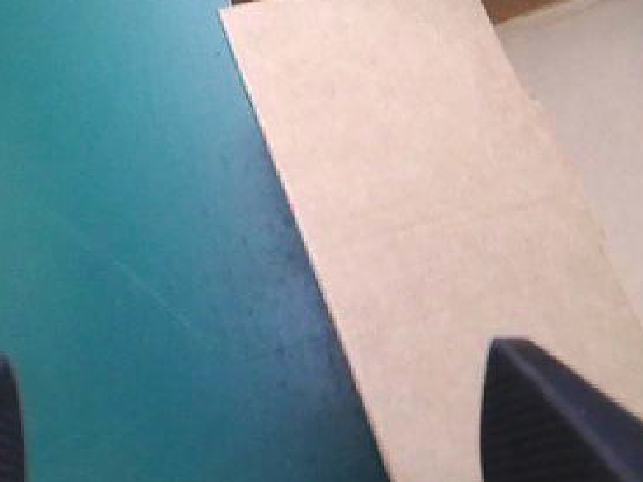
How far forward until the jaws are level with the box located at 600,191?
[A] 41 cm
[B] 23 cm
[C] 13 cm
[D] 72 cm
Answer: [B] 23 cm
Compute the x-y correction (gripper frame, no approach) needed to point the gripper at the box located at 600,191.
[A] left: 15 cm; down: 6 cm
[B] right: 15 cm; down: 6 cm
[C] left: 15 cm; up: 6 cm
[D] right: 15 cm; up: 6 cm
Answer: [B] right: 15 cm; down: 6 cm
